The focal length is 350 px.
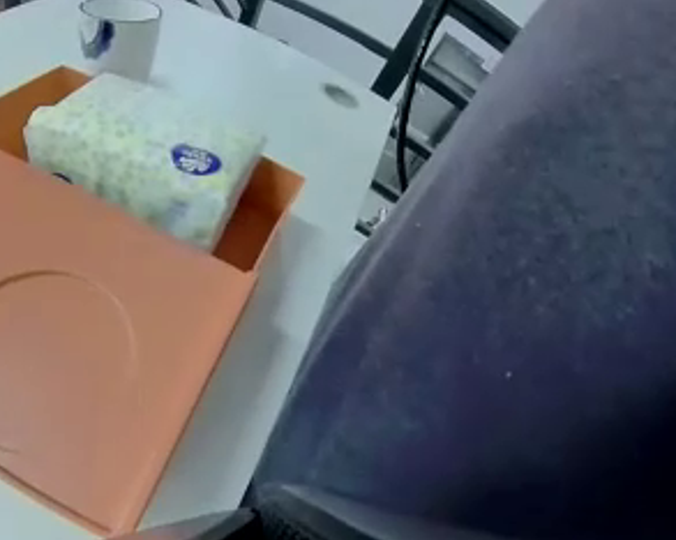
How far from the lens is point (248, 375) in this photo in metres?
0.22

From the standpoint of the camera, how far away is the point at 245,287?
170mm

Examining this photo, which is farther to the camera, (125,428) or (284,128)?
(284,128)

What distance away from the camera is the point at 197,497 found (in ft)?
0.52

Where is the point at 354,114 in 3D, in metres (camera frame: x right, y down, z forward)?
(0.030, -0.226, 0.510)

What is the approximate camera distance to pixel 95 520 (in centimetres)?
8.1

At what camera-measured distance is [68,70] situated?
22.4 centimetres

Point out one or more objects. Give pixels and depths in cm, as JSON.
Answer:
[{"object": "white cup", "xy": [116, 31], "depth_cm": 23.8}, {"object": "tissue pack", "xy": [144, 160], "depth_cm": 16.5}, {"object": "orange tray", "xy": [31, 331], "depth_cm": 10.5}]

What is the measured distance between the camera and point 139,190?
17.2cm

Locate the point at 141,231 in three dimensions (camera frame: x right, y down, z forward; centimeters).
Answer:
(-9.8, -2.2, 15.9)

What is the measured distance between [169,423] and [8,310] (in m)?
0.09

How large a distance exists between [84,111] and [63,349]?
0.14 metres

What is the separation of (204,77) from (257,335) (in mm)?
355

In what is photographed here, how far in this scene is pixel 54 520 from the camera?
110 mm

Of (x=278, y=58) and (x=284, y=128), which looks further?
(x=278, y=58)

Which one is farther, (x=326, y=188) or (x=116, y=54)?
(x=326, y=188)

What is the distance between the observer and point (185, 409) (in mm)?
120
